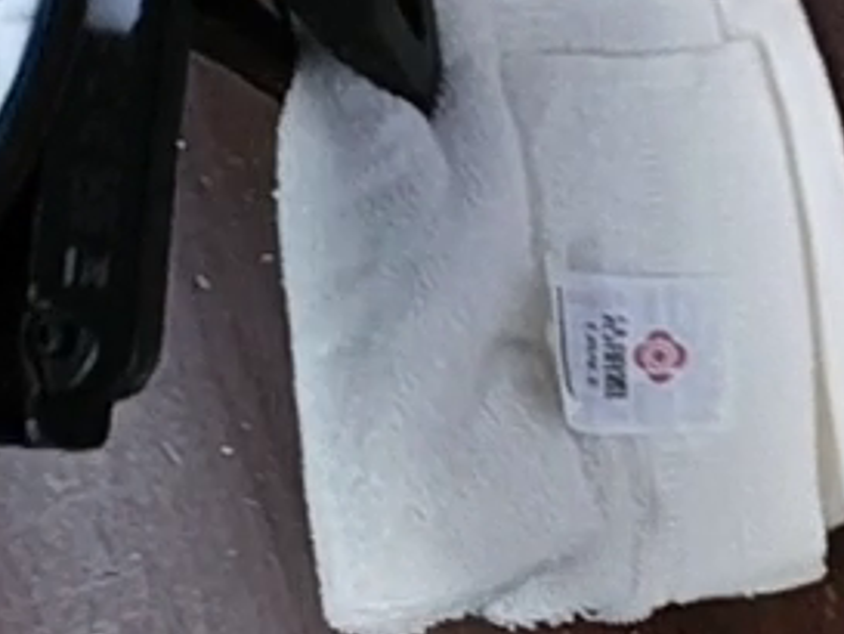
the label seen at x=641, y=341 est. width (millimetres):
32
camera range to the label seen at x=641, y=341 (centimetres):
19.5
